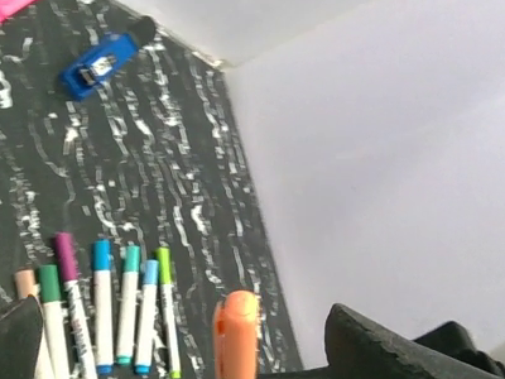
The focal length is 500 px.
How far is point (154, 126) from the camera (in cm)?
63.0
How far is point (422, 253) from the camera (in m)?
0.78
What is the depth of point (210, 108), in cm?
80.6
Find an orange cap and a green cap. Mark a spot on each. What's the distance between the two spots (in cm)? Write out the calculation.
Orange cap: pixel (237, 315), depth ~ 20.7 cm
Green cap: pixel (47, 272), depth ~ 39.4 cm
Gap in the image plane ~ 13.2 cm
Depth gap = 39.4 - 20.7 = 18.7 cm
Distance = sqrt(gap in the image plane**2 + depth gap**2) = sqrt(13.2**2 + 18.7**2) = 22.9 cm
